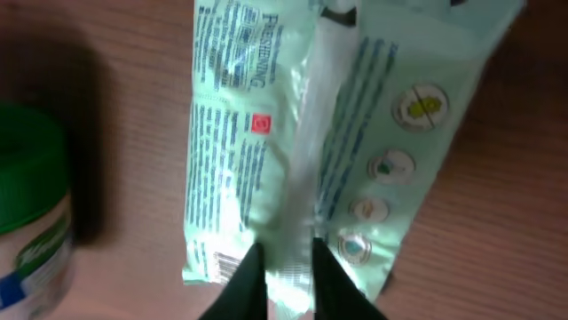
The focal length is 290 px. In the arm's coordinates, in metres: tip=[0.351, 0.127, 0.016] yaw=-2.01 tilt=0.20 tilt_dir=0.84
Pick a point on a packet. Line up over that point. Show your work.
Packet: pixel (240, 133)
Spot straight below the gripper: (280, 264)
Error right in the picture ≈ -0.012 m
Error up in the picture ≈ 0.044 m
Picture right, in the arm's axes = (cos(yaw), sin(yaw)) = (cos(-2.01), sin(-2.01)) = (-0.425, -0.905)
Picture up, in the arm's axes = (-sin(yaw), cos(yaw)) = (0.905, -0.425)
Move = error right × picture right + error up × picture up = -0.012 × (-0.425, -0.905) + 0.044 × (0.905, -0.425) = (0.045, -0.008) m
Goal = tip + move = (0.351, 0.127) + (0.045, -0.008) = (0.396, 0.119) m
Length of the move = √(0.045² + (-0.008)²) = 0.046 m
Lined up before moving (within 0.02 m)? 0.046 ≥ 0.02, so no
